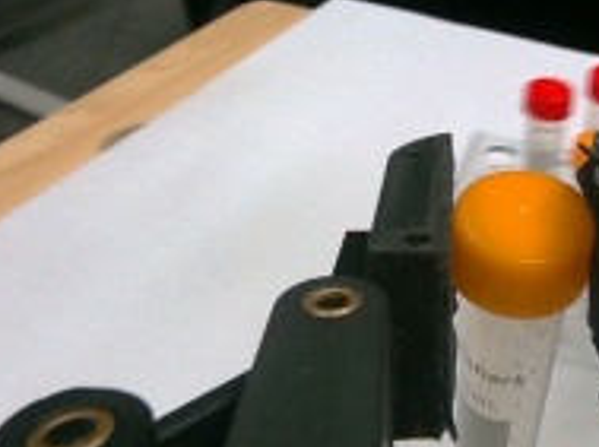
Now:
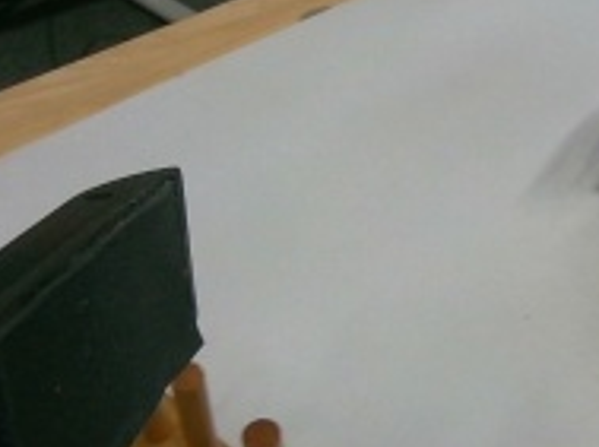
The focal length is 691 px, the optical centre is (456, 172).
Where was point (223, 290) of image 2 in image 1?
out of view
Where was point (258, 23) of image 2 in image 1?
[49, 161]
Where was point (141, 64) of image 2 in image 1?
out of view
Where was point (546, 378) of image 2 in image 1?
out of view
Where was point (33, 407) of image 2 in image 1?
on the gripper
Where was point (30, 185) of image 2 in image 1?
out of view
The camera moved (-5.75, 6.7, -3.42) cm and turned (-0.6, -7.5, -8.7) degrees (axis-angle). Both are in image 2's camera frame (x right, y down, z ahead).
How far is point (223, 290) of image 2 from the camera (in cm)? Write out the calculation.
In image 1: out of view, so can't triangulate
Estimated depth ≈ 31.1 cm
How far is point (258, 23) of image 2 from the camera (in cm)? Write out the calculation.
In image 1: (49, 161)
Lens distortion: small
Without the rotation = (49, 161) rotated by (0.6, 7.5, 8.7) degrees = (169, 104)
Parallax in x = 169 - 258 = -89 px
Pixels from centre = 169 - 456 = -287 px
Depth = (focal length * move right - pixels from centre * move ahead) / parallax = (691 * (-5.75) - (-287) * (-3.42)) / (-89) = (-3973.25 - 981.54) / (-89) = -4954.79 / (-89) = 55.7 cm
